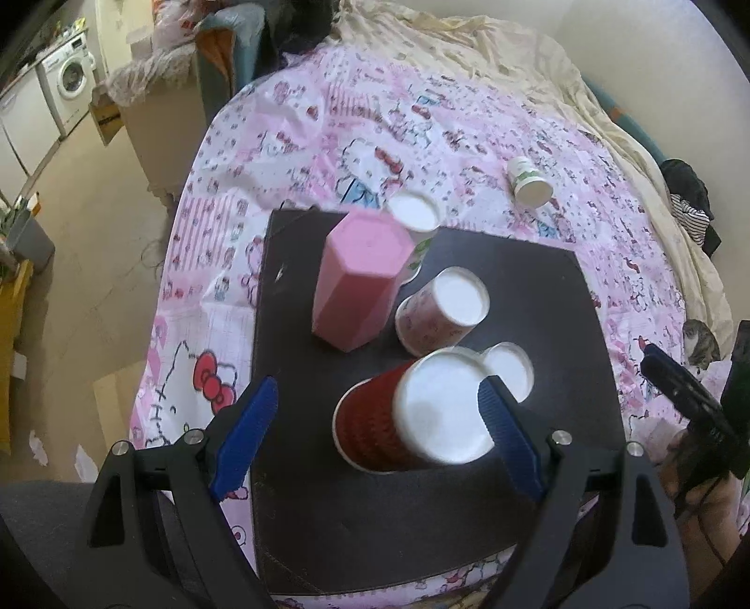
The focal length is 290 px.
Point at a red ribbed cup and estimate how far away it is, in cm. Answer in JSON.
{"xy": [375, 421], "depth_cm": 14.7}
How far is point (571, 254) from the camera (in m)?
0.425
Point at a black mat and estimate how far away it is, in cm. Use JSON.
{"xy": [422, 515], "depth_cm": 20.6}
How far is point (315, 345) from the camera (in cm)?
26.0
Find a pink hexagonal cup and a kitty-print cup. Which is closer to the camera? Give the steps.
Pink hexagonal cup: pixel (361, 276), depth ~ 16.4 cm
Kitty-print cup: pixel (440, 304), depth ~ 22.4 cm
Depths: 16.4 < 22.4
Closer to the camera: pink hexagonal cup
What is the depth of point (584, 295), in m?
0.391
